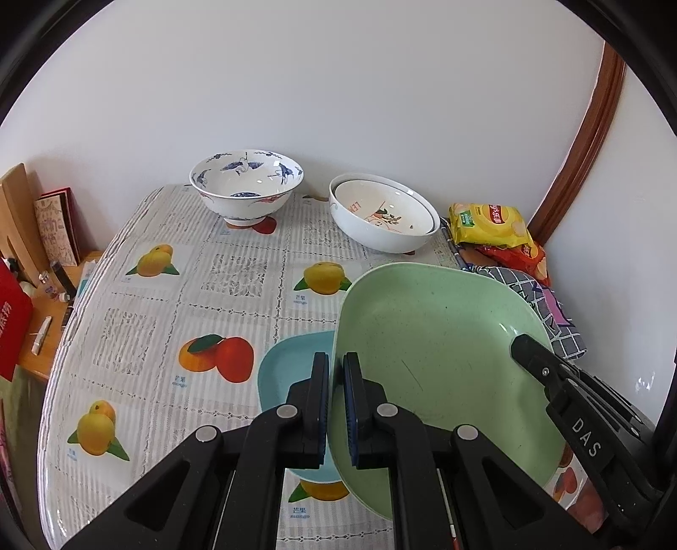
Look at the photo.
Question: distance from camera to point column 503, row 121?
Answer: 38.1 centimetres

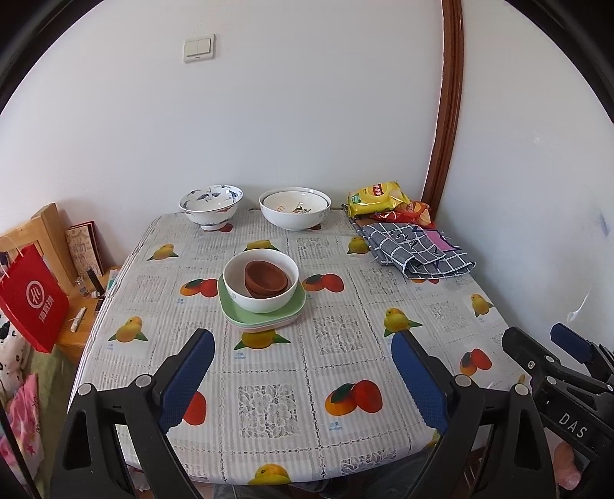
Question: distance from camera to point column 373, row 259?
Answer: 54.7 centimetres

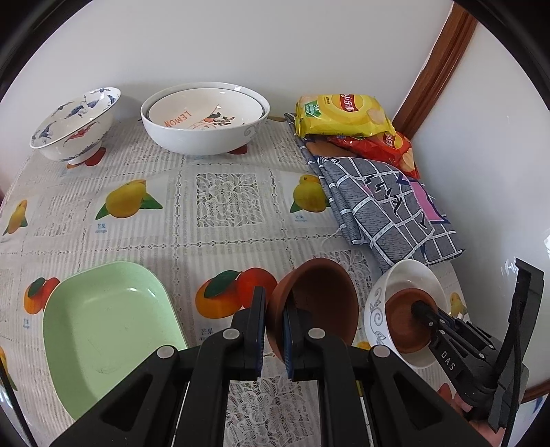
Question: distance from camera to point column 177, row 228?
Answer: 21.7 centimetres

